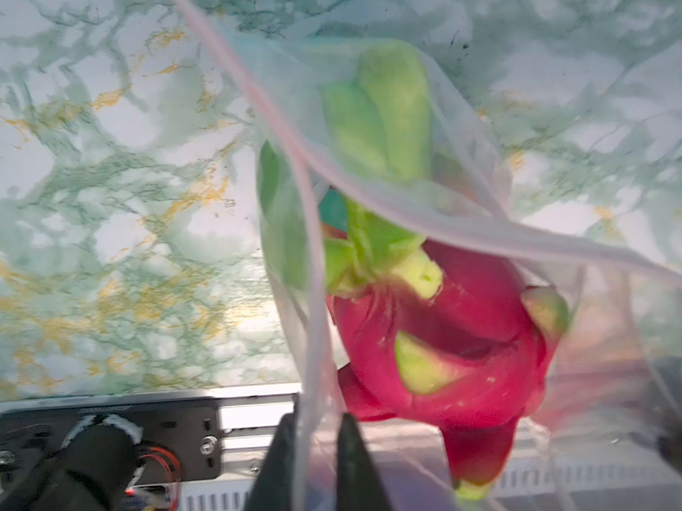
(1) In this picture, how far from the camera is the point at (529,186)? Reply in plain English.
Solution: The camera sees the point at (529,186) at a depth of 0.347 m.
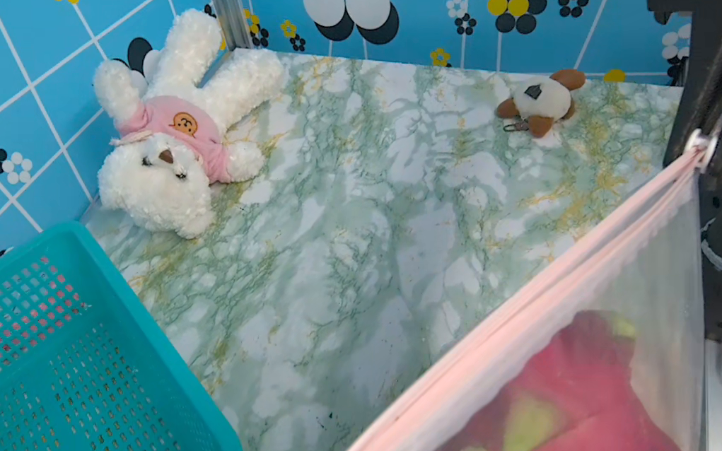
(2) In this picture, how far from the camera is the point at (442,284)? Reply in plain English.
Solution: The camera sees the point at (442,284) at a depth of 0.520 m.
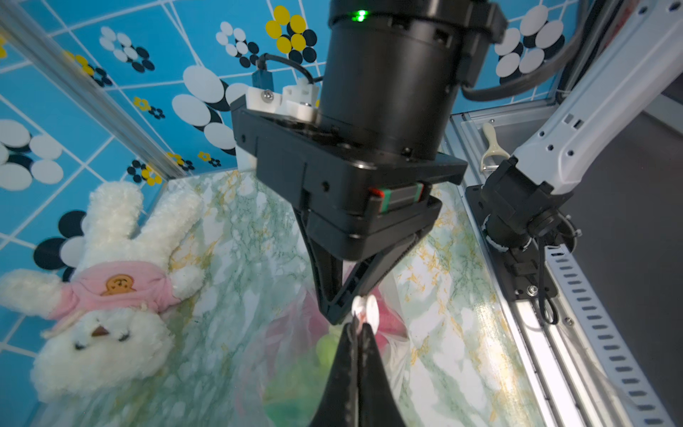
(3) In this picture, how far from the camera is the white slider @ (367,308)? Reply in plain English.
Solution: The camera sees the white slider @ (367,308) at a depth of 0.119 m.
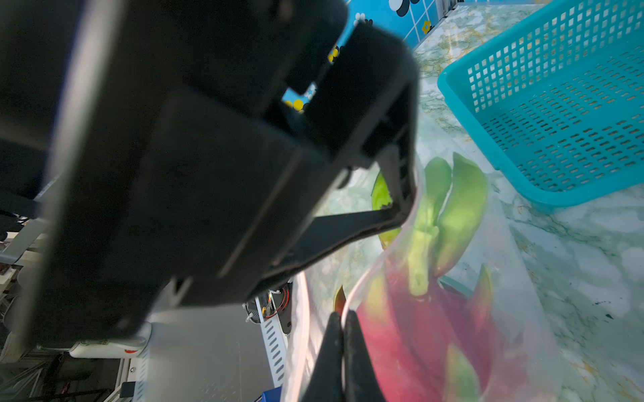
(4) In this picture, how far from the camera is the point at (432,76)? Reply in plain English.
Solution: The camera sees the point at (432,76) at a depth of 0.528 m.
